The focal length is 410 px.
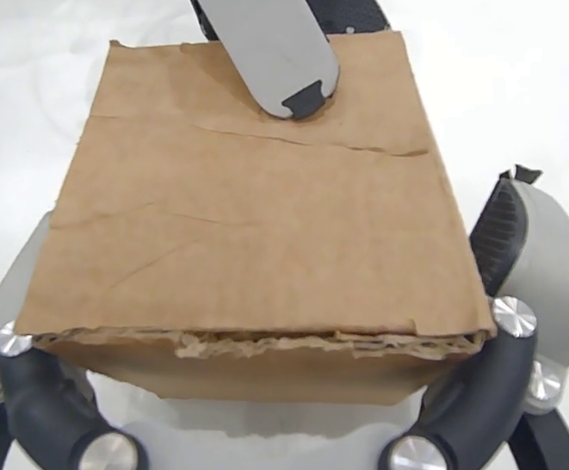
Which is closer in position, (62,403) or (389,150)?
(62,403)

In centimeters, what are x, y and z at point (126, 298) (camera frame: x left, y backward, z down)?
(2.8, -7.5, 1.1)

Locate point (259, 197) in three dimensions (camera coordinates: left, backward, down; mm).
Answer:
(6, -86, -8)

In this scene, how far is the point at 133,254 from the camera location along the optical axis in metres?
0.077

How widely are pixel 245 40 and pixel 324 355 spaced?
6.9 centimetres

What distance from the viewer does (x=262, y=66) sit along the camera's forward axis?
0.302 ft

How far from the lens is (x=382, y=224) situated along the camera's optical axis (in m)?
0.083

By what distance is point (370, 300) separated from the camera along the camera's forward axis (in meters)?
0.076

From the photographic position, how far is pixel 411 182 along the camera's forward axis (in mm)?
87

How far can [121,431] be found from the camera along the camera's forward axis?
0.214 ft

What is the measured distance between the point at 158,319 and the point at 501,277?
6.5 cm

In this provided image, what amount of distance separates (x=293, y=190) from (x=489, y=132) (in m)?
0.148

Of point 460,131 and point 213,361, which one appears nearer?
point 213,361

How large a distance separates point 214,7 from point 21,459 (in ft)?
0.510

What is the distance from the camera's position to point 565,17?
0.227 m

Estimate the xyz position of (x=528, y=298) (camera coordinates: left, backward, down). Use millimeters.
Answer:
(-46, -80, 12)

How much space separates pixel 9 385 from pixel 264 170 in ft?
0.199

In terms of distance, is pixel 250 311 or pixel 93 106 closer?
pixel 250 311

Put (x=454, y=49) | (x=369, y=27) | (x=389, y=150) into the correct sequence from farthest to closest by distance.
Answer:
(x=454, y=49), (x=369, y=27), (x=389, y=150)

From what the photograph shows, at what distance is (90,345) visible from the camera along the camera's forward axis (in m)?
0.075

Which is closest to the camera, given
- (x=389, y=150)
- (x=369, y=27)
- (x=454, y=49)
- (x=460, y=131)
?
(x=389, y=150)

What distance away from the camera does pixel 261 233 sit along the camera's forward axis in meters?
0.082

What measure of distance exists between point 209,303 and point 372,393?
56 millimetres
